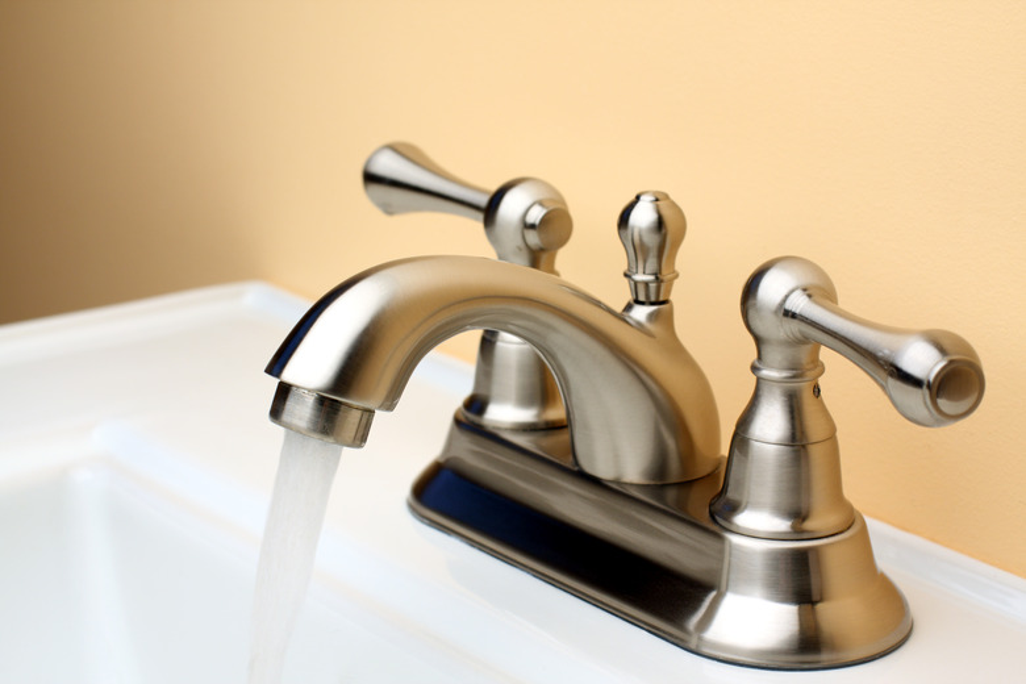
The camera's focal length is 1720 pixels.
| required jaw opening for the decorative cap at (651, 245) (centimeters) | 1.5 |
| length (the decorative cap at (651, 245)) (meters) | 0.029 |
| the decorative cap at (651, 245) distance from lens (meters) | 0.447 |
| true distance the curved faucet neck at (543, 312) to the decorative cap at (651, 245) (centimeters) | 3.8 |
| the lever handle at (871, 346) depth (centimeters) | 39.4 |
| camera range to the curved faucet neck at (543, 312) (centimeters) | 42.8 |
